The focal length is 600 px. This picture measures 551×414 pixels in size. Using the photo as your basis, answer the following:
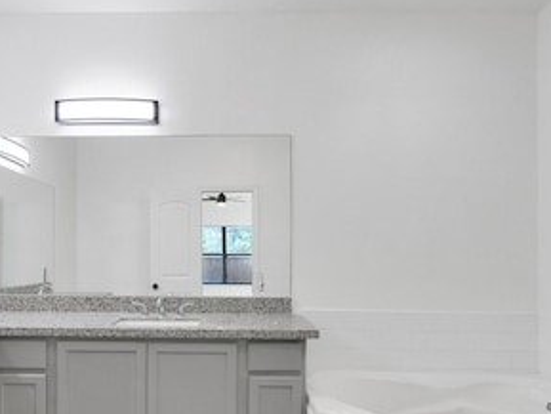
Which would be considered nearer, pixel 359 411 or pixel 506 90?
pixel 359 411

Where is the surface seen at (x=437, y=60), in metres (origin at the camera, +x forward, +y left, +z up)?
(3.57, -0.88, 0.79)

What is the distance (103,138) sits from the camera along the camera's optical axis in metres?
3.36

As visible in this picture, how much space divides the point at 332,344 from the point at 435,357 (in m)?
0.57

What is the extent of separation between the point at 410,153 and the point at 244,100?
3.19 ft

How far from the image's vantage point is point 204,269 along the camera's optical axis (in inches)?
131

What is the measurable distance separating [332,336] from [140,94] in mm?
1741

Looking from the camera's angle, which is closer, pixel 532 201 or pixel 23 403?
pixel 23 403

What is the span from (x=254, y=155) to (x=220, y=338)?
1.14 m

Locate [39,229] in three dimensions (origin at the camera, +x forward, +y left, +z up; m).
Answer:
(3.30, 1.35, -0.13)

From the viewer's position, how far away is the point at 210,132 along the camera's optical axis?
3.44 metres

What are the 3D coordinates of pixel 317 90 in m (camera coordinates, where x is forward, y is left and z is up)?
(3.51, -0.22, 0.64)

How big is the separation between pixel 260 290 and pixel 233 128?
36.4 inches

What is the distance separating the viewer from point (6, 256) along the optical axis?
328cm

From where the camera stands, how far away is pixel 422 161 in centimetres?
352

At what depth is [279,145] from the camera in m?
3.45

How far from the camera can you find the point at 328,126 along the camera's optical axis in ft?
11.5

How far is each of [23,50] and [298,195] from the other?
5.79 feet

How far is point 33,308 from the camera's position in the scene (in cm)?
326

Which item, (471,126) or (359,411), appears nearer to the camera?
(359,411)

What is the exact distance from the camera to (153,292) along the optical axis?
10.8ft
